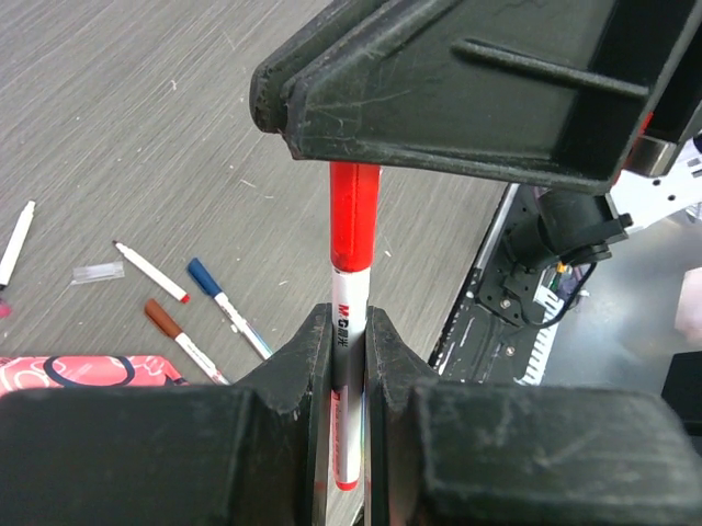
depth reading for pixel (431, 156) (centimeters) = 8.9
closer one (pixel (202, 152), pixel (654, 146)) = pixel (654, 146)
pixel (90, 305) depth from viewpoint (centimeters) = 37.7
